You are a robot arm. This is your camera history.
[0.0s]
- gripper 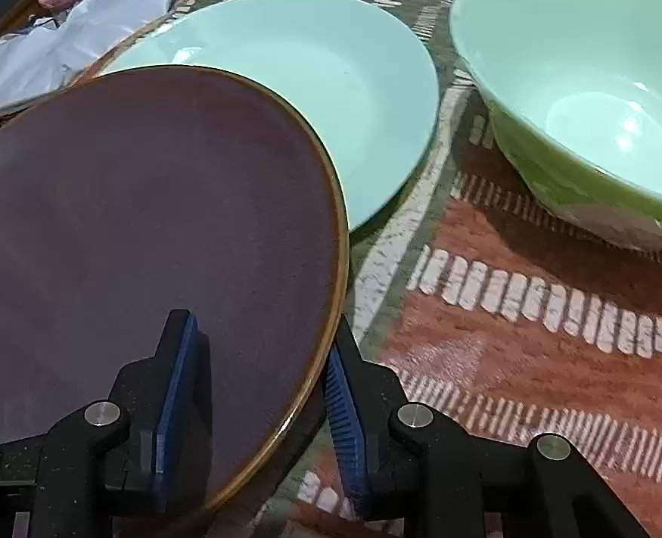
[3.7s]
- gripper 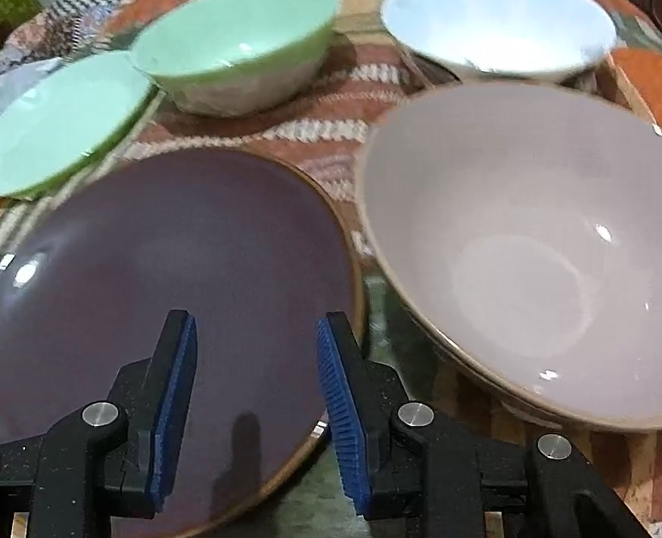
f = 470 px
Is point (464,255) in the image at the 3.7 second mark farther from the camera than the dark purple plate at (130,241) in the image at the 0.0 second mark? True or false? True.
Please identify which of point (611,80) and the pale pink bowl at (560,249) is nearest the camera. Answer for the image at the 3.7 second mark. The pale pink bowl at (560,249).
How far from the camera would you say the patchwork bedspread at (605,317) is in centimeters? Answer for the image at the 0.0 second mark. 12.3 centimetres.
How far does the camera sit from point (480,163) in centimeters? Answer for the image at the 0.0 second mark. 16.3 centimetres.
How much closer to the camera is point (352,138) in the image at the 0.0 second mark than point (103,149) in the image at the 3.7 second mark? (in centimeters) 9.7 centimetres.
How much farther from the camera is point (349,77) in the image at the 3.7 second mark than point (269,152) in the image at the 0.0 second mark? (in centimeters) 13.4 centimetres.
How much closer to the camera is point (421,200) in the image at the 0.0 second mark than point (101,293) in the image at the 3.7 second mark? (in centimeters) 3.2 centimetres.
